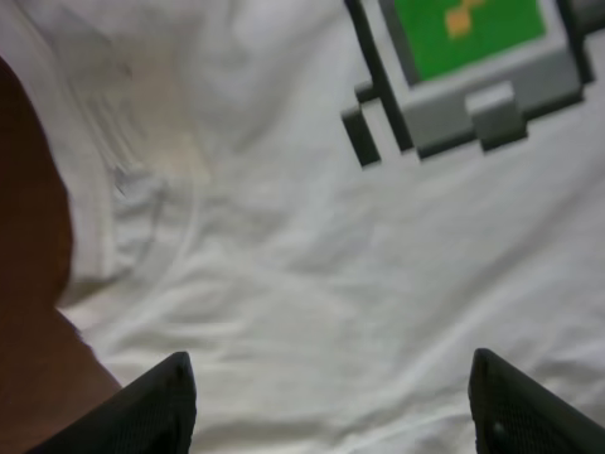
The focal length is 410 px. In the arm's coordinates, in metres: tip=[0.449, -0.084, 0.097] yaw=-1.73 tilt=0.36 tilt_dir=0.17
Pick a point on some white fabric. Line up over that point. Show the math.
White fabric: at (329, 276)
Where the gripper would land: (359, 274)
Error right in the picture ≈ -0.015 m
Error up in the picture ≈ -0.001 m
Picture right, in the arm's axes = (cos(yaw), sin(yaw)) = (cos(-1.73), sin(-1.73)) = (-0.159, -0.987)
Picture up, in the arm's axes = (-sin(yaw), cos(yaw)) = (0.987, -0.159)
Move = error right · picture right + error up · picture up = -0.015 · (-0.159, -0.987) + (-0.001) · (0.987, -0.159) = (0.001, 0.015) m
New position = tip + move = (0.449, -0.084) + (0.001, 0.015) = (0.450, -0.069) m
Distance to move = √(0.001² + 0.015²) = 0.015 m
Lined up before moving (within 0.02 m)? 0.015 < 0.02, so yes
